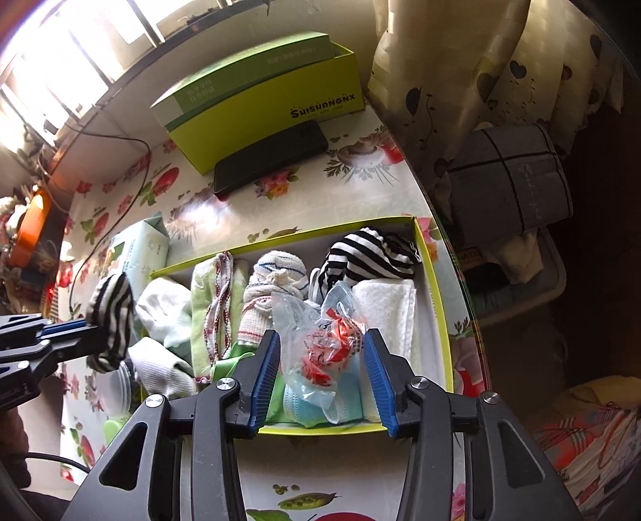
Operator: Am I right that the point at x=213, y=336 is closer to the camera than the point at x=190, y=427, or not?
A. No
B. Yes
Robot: A
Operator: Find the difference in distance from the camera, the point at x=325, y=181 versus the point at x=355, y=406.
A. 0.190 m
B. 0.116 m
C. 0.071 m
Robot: B
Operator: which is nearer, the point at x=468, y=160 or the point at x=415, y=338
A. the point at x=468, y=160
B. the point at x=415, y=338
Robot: B
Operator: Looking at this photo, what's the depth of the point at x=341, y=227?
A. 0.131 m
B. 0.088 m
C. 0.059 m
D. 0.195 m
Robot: D
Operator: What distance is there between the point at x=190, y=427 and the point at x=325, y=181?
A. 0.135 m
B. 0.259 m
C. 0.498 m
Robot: B
